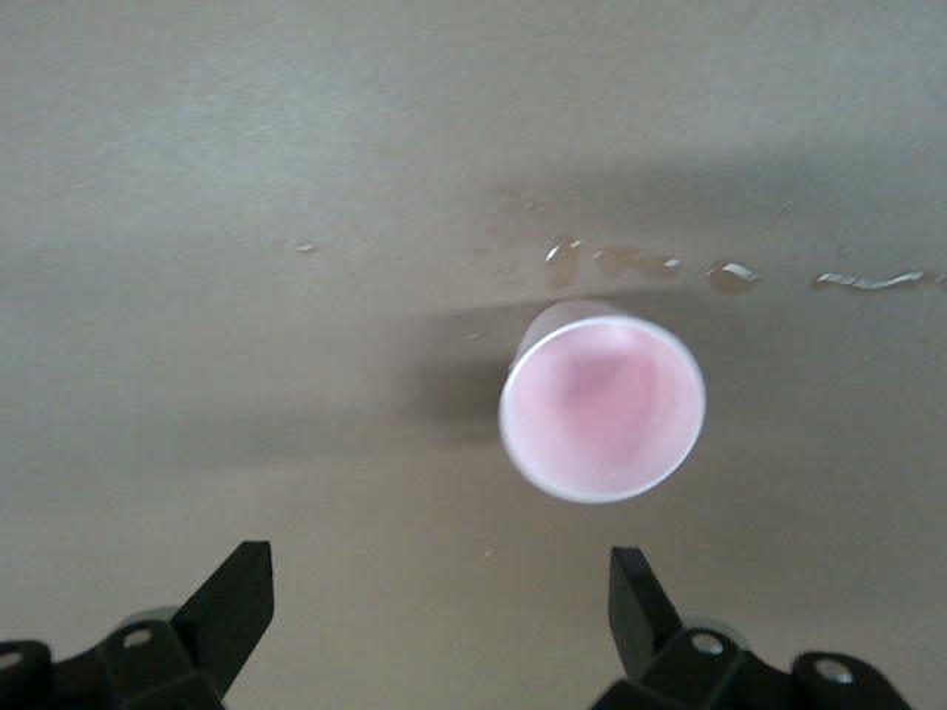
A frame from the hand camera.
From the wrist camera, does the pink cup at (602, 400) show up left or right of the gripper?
right
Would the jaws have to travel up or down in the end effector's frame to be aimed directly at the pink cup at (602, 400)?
up
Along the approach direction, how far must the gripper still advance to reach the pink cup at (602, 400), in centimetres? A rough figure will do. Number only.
14
